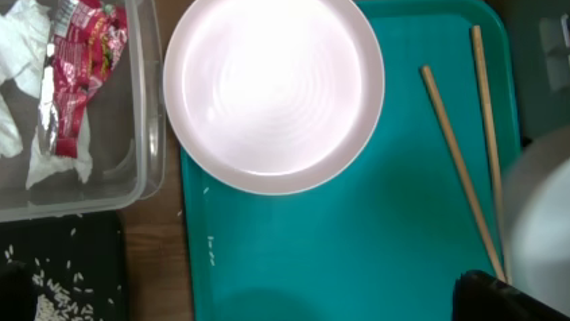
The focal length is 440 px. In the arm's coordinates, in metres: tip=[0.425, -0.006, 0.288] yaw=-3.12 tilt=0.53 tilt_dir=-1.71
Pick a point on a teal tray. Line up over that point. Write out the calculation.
Teal tray: at (342, 258)
Spot straight below the gripper: (215, 190)
Gap right in the picture ≈ 0.116 m
Gap up in the picture ≈ -0.060 m
Picture right, in the arm's axes = (cos(yaw), sin(yaw)) = (cos(-3.12), sin(-3.12)) = (-1.000, -0.022)
Picture up, in the arm's axes = (-sin(yaw), cos(yaw)) = (0.022, -1.000)
Move = gap right × picture right + gap up × picture up = 0.116 × (-1.000, -0.022) + (-0.060) × (0.022, -1.000) = (-0.117, 0.057) m
New position = tip + move = (0.425, -0.006) + (-0.117, 0.057) = (0.308, 0.051) m
Distance to move = √((-0.117)² + 0.057²) = 0.130 m
Lined up to begin with (within 0.02 m)? 0.130 ≥ 0.02, so no
